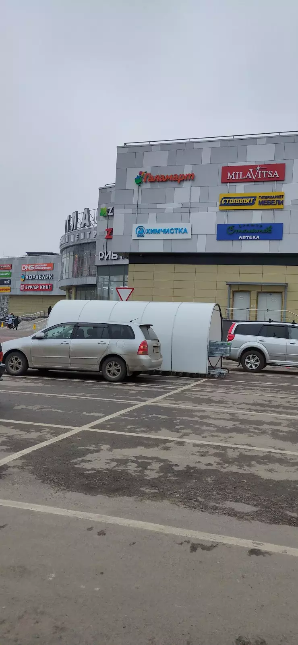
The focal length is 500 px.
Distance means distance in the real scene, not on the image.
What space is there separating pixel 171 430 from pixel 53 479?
2.88 metres

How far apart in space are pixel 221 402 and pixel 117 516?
661 centimetres

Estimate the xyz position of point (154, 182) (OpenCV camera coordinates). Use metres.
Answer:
(0.32, -8.80, 31.48)

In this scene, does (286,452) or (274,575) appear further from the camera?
(286,452)

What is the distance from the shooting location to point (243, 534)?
381cm

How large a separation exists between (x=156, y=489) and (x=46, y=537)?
55.4 inches

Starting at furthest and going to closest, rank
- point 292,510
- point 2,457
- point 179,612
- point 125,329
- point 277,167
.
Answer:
point 277,167 > point 125,329 > point 2,457 > point 292,510 > point 179,612

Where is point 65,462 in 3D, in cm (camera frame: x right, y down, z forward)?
(-94, 157, 563)

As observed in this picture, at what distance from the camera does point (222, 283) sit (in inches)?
1231

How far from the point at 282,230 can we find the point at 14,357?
19991 mm

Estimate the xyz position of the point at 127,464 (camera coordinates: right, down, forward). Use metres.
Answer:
(-0.25, 1.59, 5.62)

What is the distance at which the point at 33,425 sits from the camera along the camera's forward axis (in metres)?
7.51

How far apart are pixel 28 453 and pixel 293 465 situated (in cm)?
313

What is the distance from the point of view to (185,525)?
3.94 meters

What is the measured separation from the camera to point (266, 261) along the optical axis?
3031cm

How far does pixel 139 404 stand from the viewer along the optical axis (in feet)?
32.2

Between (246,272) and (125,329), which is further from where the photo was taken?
(246,272)

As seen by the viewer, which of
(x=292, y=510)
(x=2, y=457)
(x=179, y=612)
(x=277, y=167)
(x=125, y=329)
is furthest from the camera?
(x=277, y=167)

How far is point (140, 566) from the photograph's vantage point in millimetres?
3227

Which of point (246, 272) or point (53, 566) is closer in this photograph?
point (53, 566)

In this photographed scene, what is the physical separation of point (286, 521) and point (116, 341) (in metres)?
9.45

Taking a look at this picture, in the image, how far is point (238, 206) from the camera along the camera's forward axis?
2992cm

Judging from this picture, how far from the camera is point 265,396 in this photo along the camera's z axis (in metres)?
11.6
